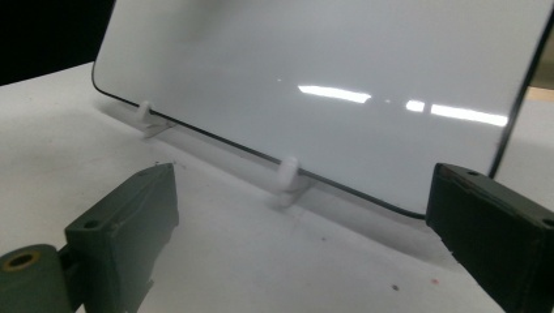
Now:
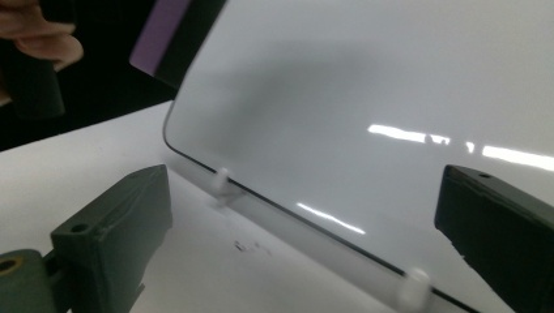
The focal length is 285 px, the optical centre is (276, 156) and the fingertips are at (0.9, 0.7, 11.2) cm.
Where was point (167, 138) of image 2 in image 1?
[96, 83]
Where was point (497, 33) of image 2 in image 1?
out of view
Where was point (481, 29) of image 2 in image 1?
out of view
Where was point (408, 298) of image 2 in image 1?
[281, 179]
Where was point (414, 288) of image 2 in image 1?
[286, 172]
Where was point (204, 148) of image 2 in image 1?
[133, 87]
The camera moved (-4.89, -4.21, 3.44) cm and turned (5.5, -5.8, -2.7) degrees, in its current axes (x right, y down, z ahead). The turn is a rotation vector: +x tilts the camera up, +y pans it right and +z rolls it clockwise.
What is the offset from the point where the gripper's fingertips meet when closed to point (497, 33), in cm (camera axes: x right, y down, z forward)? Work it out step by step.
Match in image 1: out of view, so can't triangulate
Depth by eye: about 16.3 cm
Right of the camera: about 12.8 cm
Down from the camera: about -7.1 cm
Offset = (right, down, depth) - fingertips = (12.8, -7.1, 16.3) - (0.9, 0.7, 11.2) = (11.9, -7.8, 5.1) cm
Would closing now pinch that exact spot? no
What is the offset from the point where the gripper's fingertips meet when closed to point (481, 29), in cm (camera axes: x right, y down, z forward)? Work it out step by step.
Match in image 1: out of view, so can't triangulate
Depth by eye: about 16.8 cm
Right of the camera: about 12.2 cm
Down from the camera: about -7.6 cm
Offset = (right, down, depth) - fingertips = (12.2, -7.6, 16.8) - (0.9, 0.7, 11.2) = (11.3, -8.3, 5.6) cm
Would closing now pinch that exact spot? no
